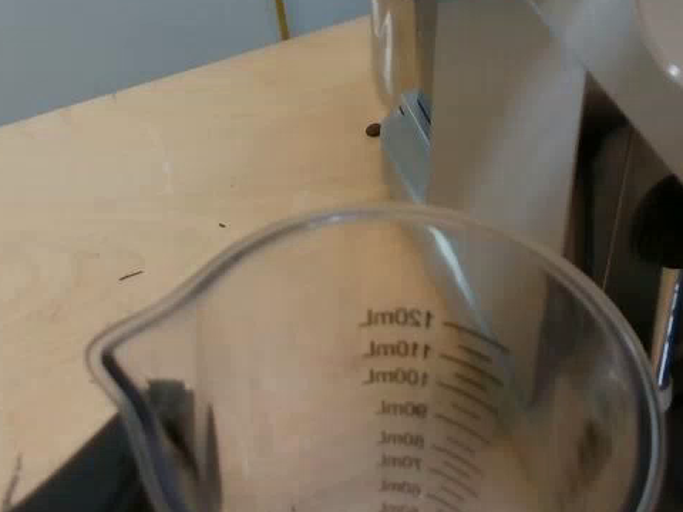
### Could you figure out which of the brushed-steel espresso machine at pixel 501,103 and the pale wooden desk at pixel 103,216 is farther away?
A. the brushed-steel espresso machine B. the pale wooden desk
B

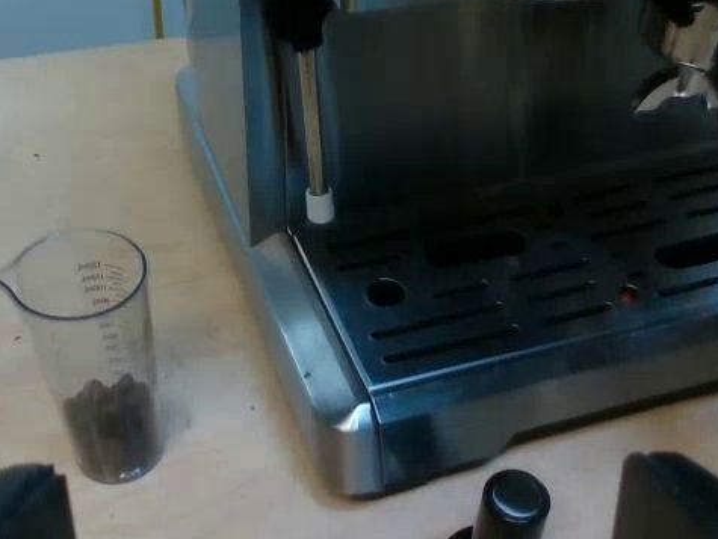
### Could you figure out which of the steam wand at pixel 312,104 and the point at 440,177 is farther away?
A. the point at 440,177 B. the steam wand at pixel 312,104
A

